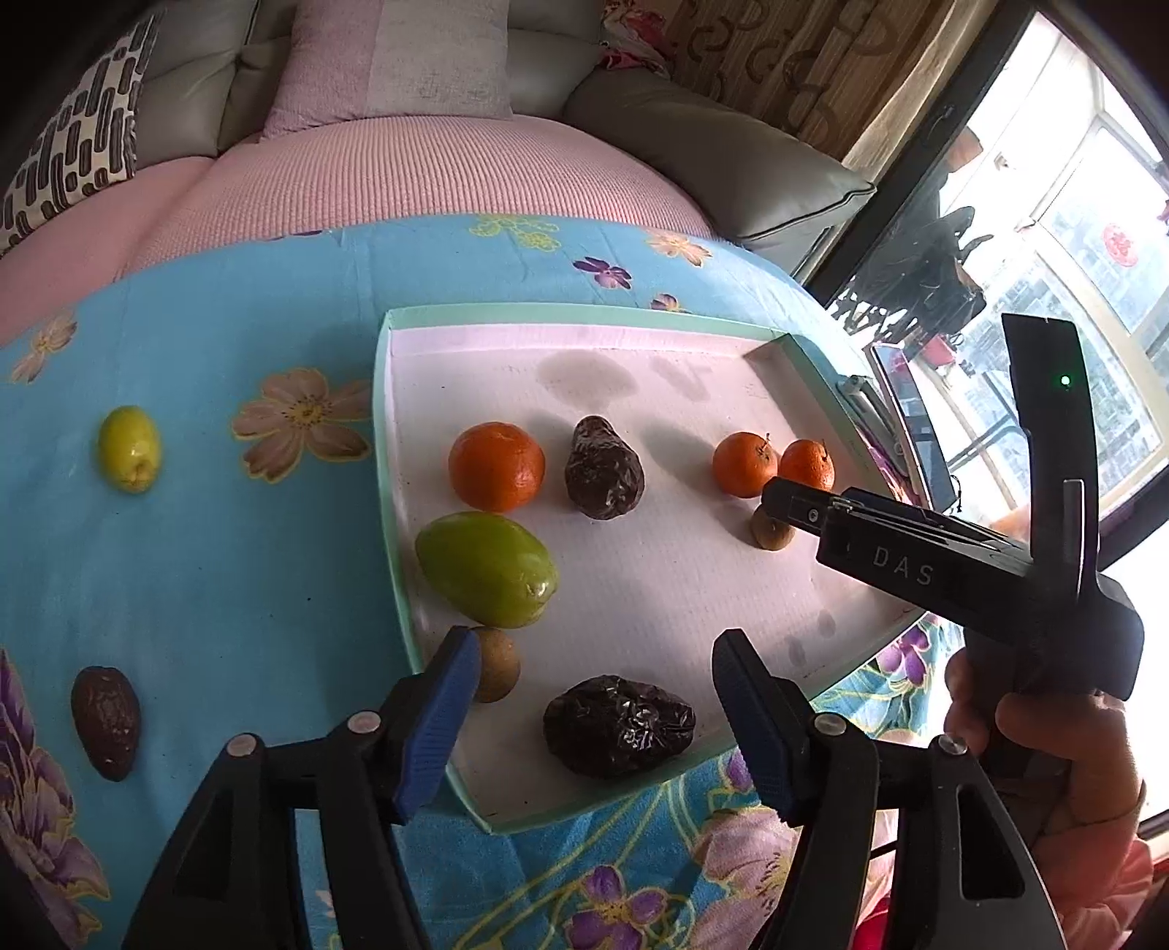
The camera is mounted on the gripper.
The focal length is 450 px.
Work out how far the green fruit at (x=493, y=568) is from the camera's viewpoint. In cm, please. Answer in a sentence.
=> Measured from the camera, the green fruit at (x=493, y=568) is 14.1 cm away.
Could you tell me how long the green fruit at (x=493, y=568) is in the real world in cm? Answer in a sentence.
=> Lengthwise, the green fruit at (x=493, y=568) comes in at around 5.0 cm.
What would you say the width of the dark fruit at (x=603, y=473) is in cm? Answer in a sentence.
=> A gripper closing on the dark fruit at (x=603, y=473) needs an opening of about 4.0 cm.
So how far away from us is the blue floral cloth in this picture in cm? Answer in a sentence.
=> The blue floral cloth has a depth from the camera of 13.5 cm.
